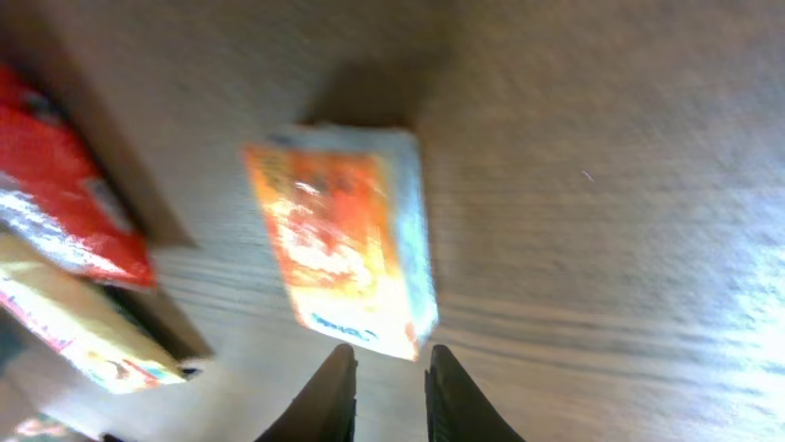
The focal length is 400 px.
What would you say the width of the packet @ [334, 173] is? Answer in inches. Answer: approx. 2.0 inches
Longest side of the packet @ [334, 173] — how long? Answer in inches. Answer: approx. 2.9 inches
